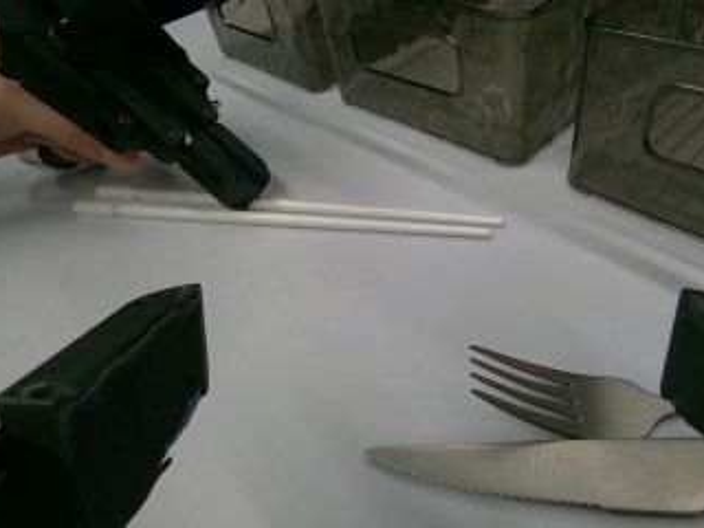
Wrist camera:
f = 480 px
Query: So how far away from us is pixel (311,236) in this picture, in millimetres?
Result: 243 mm
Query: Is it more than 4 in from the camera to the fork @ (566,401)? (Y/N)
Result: Y
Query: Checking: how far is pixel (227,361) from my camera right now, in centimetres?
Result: 20.1 cm
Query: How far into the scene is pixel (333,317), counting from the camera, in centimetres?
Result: 20.4 cm
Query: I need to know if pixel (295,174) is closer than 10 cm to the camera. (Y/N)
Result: N
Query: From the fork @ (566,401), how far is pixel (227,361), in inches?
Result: 5.2 in
